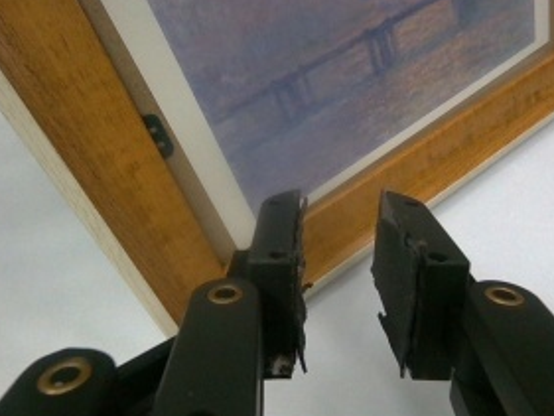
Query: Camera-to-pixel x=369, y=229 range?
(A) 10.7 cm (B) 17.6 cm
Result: B
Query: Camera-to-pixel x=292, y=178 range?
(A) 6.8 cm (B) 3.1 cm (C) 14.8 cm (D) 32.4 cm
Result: C
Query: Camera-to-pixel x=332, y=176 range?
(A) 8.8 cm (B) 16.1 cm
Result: B
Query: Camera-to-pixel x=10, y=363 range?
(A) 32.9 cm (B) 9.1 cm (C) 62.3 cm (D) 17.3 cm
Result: D
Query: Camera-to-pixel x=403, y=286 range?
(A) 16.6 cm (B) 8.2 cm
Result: B
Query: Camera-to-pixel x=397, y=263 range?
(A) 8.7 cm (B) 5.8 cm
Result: A
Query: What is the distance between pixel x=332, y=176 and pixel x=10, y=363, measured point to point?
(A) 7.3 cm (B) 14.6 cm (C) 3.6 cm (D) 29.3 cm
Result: B
